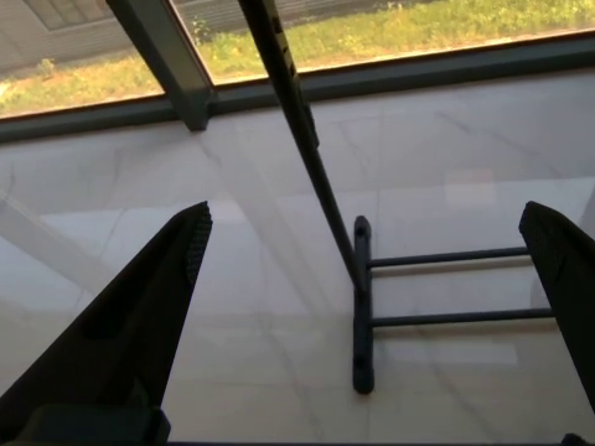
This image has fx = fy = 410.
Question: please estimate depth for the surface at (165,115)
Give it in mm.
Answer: 1203 millimeters.

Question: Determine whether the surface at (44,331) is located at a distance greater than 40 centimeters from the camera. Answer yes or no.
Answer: Yes.

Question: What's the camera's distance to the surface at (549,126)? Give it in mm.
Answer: 859 millimeters.

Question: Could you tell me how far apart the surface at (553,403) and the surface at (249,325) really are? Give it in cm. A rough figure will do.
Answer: 53 centimeters.

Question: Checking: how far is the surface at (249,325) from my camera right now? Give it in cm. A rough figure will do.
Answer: 79 centimeters.

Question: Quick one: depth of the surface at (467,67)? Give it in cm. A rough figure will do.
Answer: 97 centimeters.

